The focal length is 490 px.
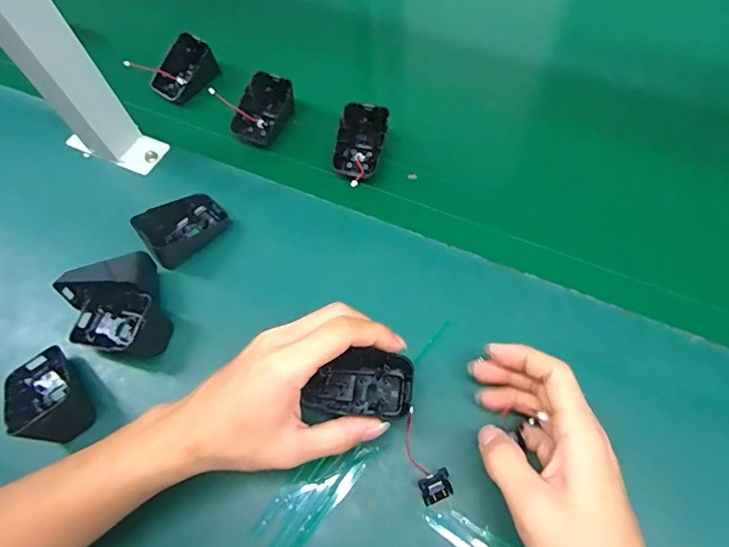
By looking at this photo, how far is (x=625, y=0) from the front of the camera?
585 mm

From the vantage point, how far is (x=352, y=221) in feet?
1.481

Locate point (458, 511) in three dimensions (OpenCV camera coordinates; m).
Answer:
(0.064, 0.159, 0.329)

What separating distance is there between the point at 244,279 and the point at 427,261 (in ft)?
0.533

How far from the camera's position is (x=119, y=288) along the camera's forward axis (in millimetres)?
393

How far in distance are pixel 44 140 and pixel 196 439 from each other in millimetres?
394

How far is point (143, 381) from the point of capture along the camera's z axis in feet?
1.293

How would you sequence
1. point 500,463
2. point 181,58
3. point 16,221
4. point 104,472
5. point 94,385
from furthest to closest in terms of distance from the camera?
1. point 181,58
2. point 16,221
3. point 94,385
4. point 104,472
5. point 500,463

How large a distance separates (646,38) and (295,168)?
458 millimetres

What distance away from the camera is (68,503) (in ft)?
0.935

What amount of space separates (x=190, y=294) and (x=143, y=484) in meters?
0.173

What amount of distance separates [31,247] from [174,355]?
180mm

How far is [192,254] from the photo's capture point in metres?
0.443

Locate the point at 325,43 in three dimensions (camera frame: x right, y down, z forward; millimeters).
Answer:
(-55, -338, 715)

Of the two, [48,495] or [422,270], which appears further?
[422,270]

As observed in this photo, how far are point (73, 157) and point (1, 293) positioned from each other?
0.148 meters

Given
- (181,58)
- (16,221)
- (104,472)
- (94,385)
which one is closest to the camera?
(104,472)

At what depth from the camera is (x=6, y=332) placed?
0.416 m

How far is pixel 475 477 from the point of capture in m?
0.338

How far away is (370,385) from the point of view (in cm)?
33.8

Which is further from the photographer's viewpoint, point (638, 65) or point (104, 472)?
point (638, 65)

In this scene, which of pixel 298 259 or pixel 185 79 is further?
pixel 185 79

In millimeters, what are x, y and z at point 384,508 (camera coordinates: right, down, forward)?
(15, 158, 335)
